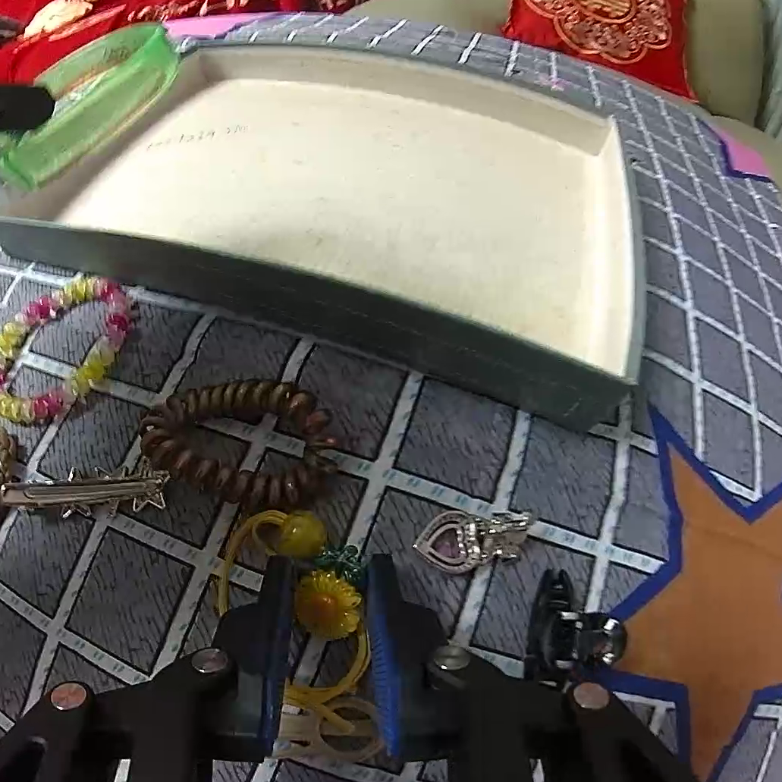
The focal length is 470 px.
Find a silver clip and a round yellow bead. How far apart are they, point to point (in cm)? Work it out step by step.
Silver clip: pixel (138, 486), depth ≈ 13.9 cm
Round yellow bead: pixel (302, 534), depth ≈ 13.0 cm
Difference in the image plane ≈ 5.4 cm
Depth difference = 13.9 − 13.0 = 0.9 cm
Total distance = √(difference in the image plane² + depth difference²) = √(5.4² + 0.9²) = 5.5 cm
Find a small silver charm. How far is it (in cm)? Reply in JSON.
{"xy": [458, 541], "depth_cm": 13.2}
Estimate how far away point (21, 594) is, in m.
0.131
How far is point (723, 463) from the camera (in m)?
0.137
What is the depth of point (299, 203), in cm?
18.7
